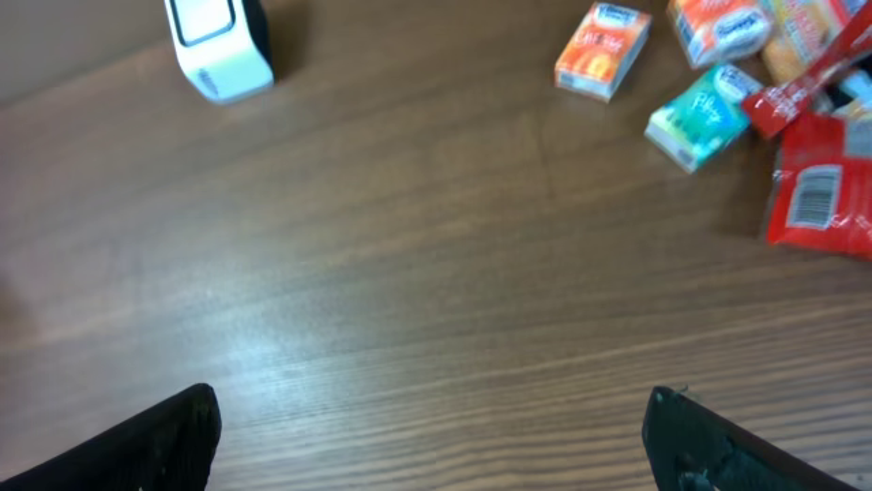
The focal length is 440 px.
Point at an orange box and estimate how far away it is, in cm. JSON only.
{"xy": [606, 42], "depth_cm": 36.9}
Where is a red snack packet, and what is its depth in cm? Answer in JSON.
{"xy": [822, 203], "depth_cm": 27.8}
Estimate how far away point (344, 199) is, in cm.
42.8
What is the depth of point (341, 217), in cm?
42.3
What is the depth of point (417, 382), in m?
0.353
